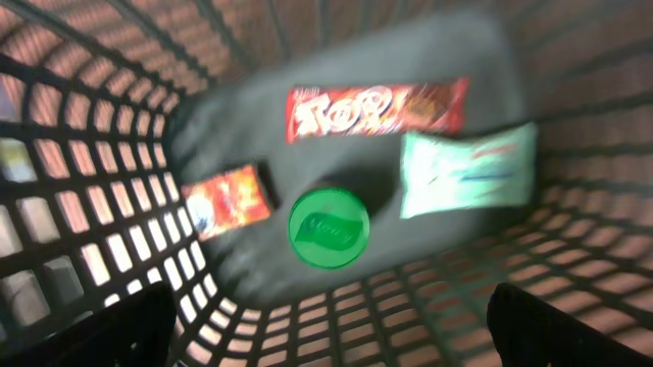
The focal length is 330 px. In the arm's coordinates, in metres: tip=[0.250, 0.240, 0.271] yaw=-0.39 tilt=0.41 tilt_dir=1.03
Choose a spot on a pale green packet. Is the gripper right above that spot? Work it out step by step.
Pale green packet: pixel (474, 172)
Spot straight below the gripper: (313, 216)
Error right in the image ≈ 0.157 m
Error up in the image ≈ 0.033 m
Image right, in the arm's axes = (cos(yaw), sin(yaw)) = (cos(-0.39), sin(-0.39)) = (0.925, -0.380)
Image up, in the arm's axes = (-sin(yaw), cos(yaw)) = (0.380, 0.925)
Move = error right * image right + error up * image up = 0.157 * (0.925, -0.380) + 0.033 * (0.380, 0.925) = (0.158, -0.029) m
Target = tip + move = (0.250, 0.240) + (0.158, -0.029) = (0.408, 0.211) m
Distance to move = sqrt(0.158^2 + (-0.029)^2) = 0.161 m
Lined up (within 0.02 m)? 0.161 >= 0.02, so no
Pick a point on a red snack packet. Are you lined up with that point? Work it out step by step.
Red snack packet: pixel (380, 110)
Spot straight below the gripper: (313, 216)
Error right in the image ≈ 0.065 m
Error up in the image ≈ 0.093 m
Image right, in the arm's axes = (cos(yaw), sin(yaw)) = (cos(-0.39), sin(-0.39)) = (0.925, -0.380)
Image up, in the arm's axes = (-sin(yaw), cos(yaw)) = (0.380, 0.925)
Move = error right * image right + error up * image up = 0.065 * (0.925, -0.380) + 0.093 * (0.380, 0.925) = (0.095, 0.061) m
Target = tip + move = (0.250, 0.240) + (0.095, 0.061) = (0.345, 0.301) m
Distance to move = sqrt(0.095^2 + 0.061^2) = 0.113 m
Lined up (within 0.02 m)? 0.113 >= 0.02, so no
